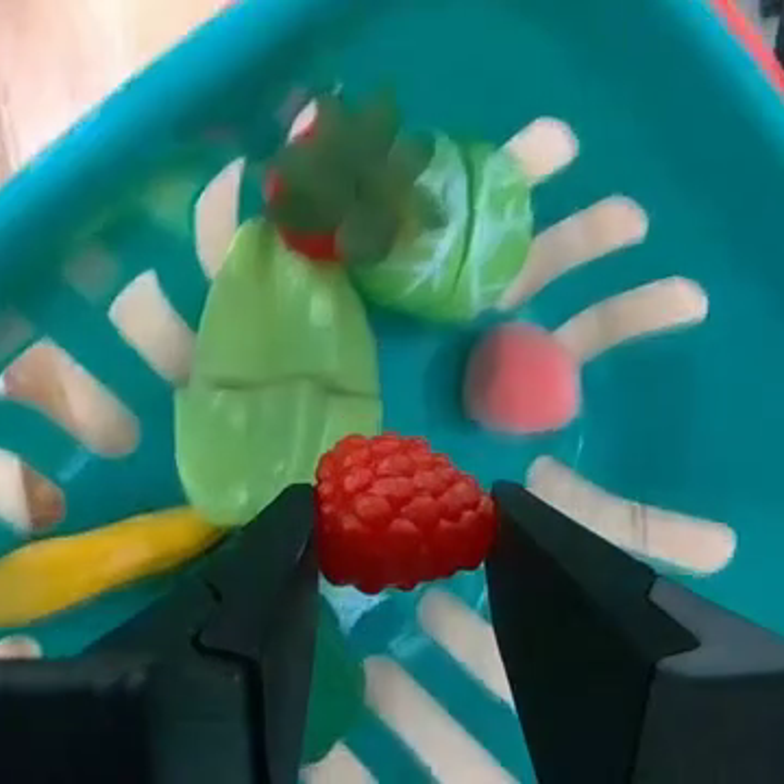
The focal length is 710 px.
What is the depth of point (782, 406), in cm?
17.3
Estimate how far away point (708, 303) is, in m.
0.180
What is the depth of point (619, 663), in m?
0.064
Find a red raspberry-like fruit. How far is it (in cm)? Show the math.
Location: (401, 512)
Opposite edges: (316, 513), (495, 513)
Apparent size = 495 - 316 = 179 px
True size ≈ 2.5 cm
Depth = focal length · true size / apparent size = 710 · 2.5 / 179 = 9.9 cm
